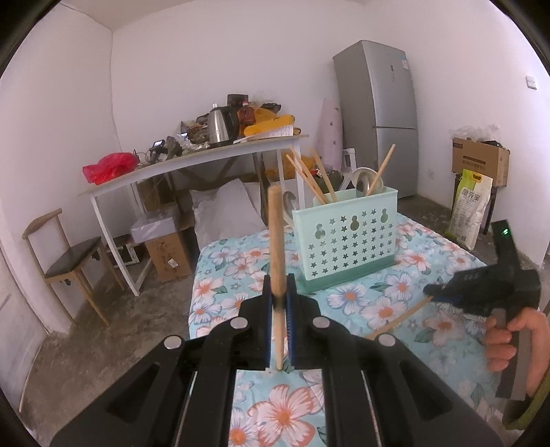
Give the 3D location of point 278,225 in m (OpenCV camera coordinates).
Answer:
(0.002, -0.003, 0.107)

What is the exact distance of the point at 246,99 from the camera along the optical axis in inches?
61.13

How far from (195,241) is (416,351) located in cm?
141.0

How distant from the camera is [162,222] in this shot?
3.518 feet

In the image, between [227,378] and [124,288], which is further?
[124,288]

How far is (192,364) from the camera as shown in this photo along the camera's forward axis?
0.06 metres

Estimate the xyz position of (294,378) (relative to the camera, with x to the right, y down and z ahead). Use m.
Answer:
(0.021, 0.162, 0.193)

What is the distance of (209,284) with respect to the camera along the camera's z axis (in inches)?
14.72

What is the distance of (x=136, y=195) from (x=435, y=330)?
5.799 ft

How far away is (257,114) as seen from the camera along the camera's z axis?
1.51 m

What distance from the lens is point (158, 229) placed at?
3.541 ft

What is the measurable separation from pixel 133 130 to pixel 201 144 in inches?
60.19

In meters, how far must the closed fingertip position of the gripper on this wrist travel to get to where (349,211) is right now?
0.21

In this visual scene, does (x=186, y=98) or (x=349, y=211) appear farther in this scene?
(x=186, y=98)

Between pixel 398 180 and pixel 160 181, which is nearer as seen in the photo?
pixel 160 181

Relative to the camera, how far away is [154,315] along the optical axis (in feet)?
3.08

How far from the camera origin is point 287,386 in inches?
7.23

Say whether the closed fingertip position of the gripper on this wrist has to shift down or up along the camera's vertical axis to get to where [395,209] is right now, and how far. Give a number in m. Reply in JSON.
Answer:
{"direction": "up", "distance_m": 0.073}

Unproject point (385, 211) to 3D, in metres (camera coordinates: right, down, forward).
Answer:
(0.180, -0.033, 0.312)

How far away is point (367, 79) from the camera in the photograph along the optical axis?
53.78 inches

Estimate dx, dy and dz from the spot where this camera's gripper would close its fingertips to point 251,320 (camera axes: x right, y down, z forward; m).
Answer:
(-0.010, 0.004, -0.045)

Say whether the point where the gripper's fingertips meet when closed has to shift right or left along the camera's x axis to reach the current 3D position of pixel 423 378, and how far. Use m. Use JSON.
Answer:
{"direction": "right", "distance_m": 0.049}

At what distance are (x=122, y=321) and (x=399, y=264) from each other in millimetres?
1299

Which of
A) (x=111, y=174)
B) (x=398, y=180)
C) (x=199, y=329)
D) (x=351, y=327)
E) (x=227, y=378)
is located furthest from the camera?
(x=398, y=180)

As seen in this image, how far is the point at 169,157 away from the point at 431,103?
2.26 metres

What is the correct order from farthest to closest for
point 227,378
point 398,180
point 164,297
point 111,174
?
point 398,180 > point 164,297 > point 111,174 > point 227,378

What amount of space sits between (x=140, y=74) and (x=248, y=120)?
5.313 feet
